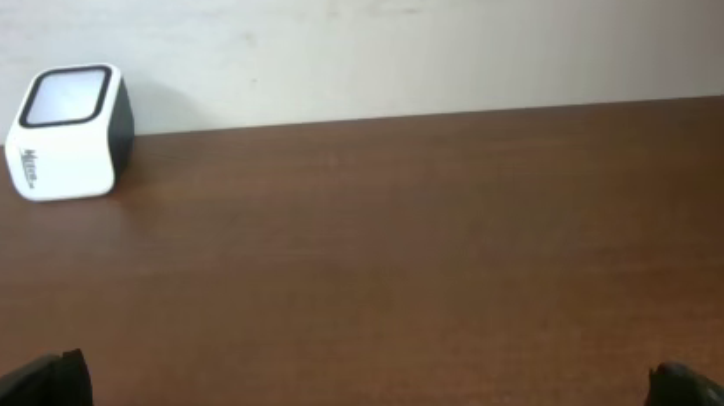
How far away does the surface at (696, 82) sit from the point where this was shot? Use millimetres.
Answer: The distance between the lens and the surface at (696, 82) is 616 millimetres.
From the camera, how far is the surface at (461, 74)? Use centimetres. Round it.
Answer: The distance from the camera to the surface at (461, 74) is 60 centimetres.
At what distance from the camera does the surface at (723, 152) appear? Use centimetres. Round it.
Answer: The surface at (723, 152) is at a depth of 52 centimetres.
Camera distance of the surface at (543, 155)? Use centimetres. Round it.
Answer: The surface at (543, 155) has a depth from the camera of 53 centimetres.
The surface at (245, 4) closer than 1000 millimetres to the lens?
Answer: Yes
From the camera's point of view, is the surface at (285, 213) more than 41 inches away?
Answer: No
